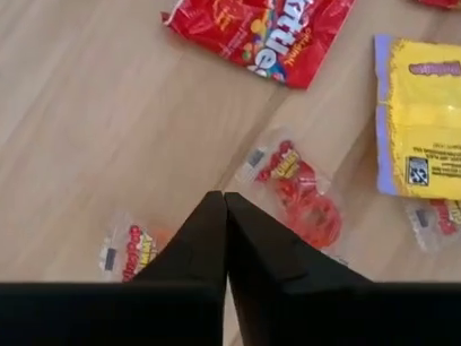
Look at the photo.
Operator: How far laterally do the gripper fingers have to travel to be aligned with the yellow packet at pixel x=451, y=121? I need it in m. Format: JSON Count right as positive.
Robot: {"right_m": 0.116}
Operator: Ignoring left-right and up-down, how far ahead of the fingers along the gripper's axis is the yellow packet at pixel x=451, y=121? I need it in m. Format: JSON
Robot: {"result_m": 0.072}
